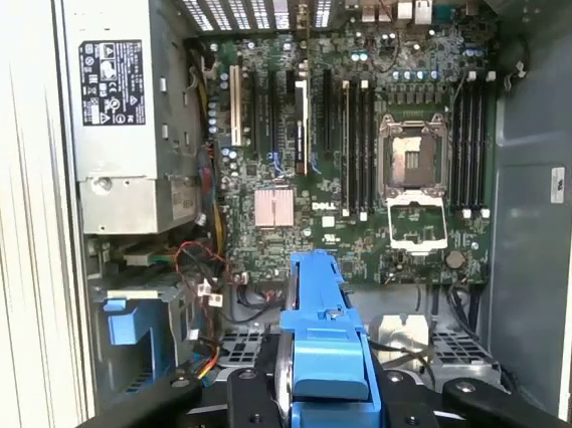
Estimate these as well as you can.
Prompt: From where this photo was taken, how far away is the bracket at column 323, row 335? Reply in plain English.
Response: About 12.2 centimetres.

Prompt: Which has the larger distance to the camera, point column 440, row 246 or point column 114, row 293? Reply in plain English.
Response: I'd go with point column 440, row 246.

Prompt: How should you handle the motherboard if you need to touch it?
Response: Make sure the power is off and static is discharged, and avoid pressing on the components or the processor socket.

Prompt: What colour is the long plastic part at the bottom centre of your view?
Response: Bright blue

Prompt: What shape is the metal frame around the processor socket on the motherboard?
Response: Roughly rectangular

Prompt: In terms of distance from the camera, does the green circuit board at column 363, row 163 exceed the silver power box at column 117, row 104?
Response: Yes.

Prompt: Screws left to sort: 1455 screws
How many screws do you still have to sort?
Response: I still have 1455 screws left to sort.

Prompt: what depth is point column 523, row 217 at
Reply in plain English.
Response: Somewhere near 40.0 centimetres.

